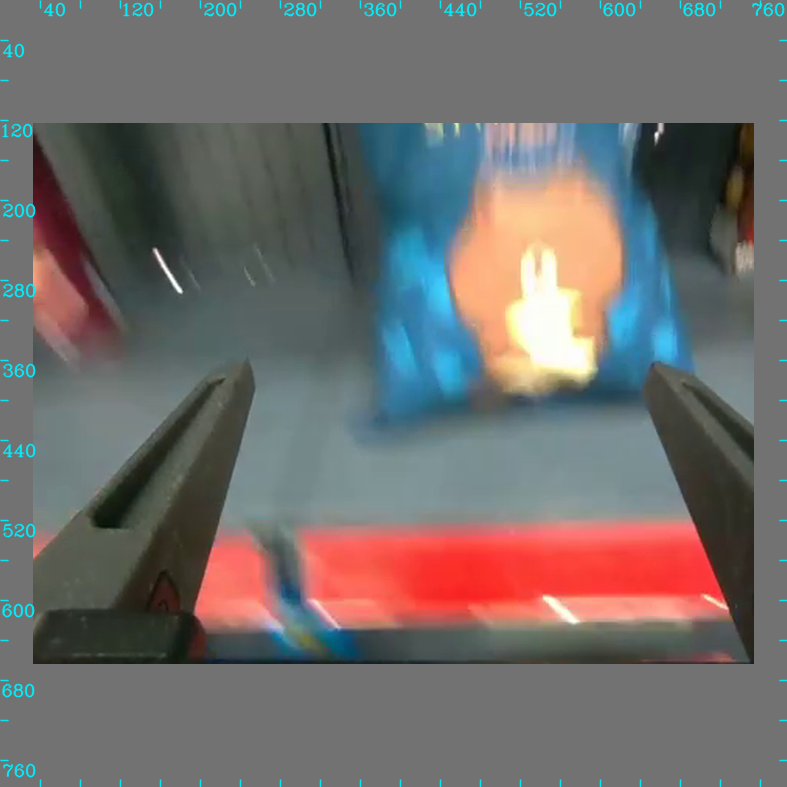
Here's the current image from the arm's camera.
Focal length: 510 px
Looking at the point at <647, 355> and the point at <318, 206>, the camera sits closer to the point at <647, 355>.
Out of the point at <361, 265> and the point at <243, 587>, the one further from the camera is the point at <361, 265>.
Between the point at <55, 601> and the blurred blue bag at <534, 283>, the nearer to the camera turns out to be the point at <55, 601>.
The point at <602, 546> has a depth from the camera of 231 mm.
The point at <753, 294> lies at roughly 367 mm from the camera.
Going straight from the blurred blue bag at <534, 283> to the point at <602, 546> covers 128 mm.
